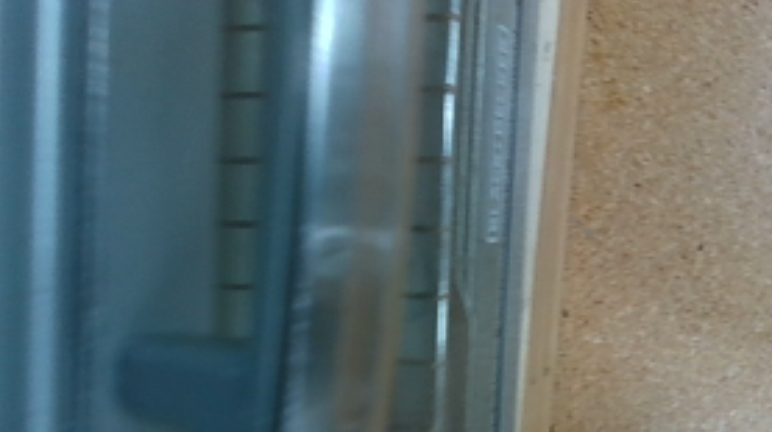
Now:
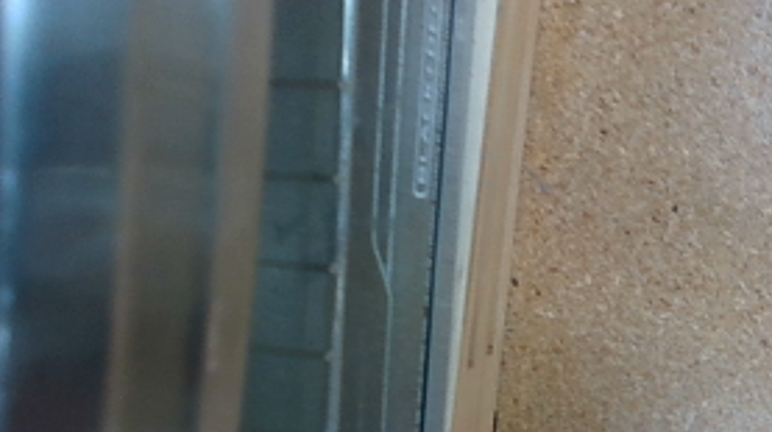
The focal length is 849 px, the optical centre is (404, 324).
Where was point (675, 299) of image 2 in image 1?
[704, 324]
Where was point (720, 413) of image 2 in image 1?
[746, 421]
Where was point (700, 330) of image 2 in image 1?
[726, 350]
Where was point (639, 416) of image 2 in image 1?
[677, 426]
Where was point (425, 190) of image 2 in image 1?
[496, 237]
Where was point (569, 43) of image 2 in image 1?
[606, 113]
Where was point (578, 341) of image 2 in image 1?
[621, 362]
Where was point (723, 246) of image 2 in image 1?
[742, 278]
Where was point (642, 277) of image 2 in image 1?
[675, 306]
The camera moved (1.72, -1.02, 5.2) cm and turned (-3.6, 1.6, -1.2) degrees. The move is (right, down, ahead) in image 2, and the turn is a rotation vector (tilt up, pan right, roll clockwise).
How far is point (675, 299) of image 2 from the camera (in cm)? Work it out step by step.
Match in image 1: (704, 324)
Lens distortion: small
Without the rotation = (704, 324) rotated by (3.6, -1.6, 1.2) degrees = (679, 277)
Disparity in y = 277 - 299 = -22 px
Pixels from centre = 277 - 324 = -47 px
Depth = (focal length * move down - pixels from centre * move ahead) / disparity = (849 * (-1.02) - (-47) * 5.2) / (-22) = (-865.98 - (-244.4)) / (-22) = -621.58 / (-22) = 28.3 cm
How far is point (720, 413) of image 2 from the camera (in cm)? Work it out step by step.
Match in image 1: (746, 421)
Lens distortion: small
Without the rotation = (746, 421) rotated by (3.6, -1.6, 1.2) degrees = (715, 373)
Disparity in y = 373 - 413 = -40 px
Pixels from centre = 373 - 324 = 49 px
Depth = (focal length * move down - pixels from centre * move ahead) / disparity = (849 * (-1.02) - 49 * 5.2) / (-40) = (-865.98 - 254.8) / (-40) = -1120.78 / (-40) = 28.0 cm
